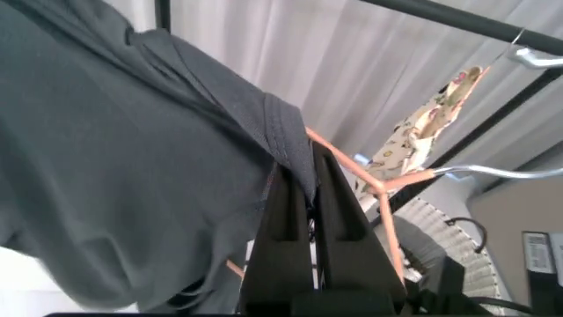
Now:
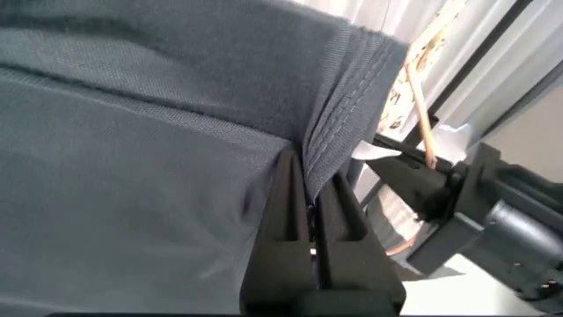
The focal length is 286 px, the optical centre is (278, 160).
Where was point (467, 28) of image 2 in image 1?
[486, 84]
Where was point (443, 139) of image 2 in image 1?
[446, 187]
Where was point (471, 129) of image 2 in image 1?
[475, 182]
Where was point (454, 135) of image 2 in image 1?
[458, 184]
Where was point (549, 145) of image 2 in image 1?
[549, 213]
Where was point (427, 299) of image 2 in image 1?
out of view
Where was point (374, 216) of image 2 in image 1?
hidden
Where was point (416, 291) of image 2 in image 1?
out of view
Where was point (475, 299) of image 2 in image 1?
out of view
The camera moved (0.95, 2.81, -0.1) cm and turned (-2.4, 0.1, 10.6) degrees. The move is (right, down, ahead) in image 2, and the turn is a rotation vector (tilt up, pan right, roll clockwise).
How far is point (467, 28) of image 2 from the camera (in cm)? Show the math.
In image 1: (486, 84)
Lens distortion: small
Corrected for the turn = (486, 84) rotated by (2.4, -0.1, -10.6) degrees = (469, 34)
Shift in y = 34 - 28 = 6 px, too small to triangulate
Depth by eye: about 124.9 cm
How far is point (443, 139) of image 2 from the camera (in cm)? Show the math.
In image 1: (446, 187)
Lens distortion: small
Corrected for the turn = (446, 187) rotated by (2.4, -0.1, -10.6) degrees = (446, 144)
Shift in y = 144 - 139 = 5 px, too small to triangulate
Depth by eye: about 186.5 cm
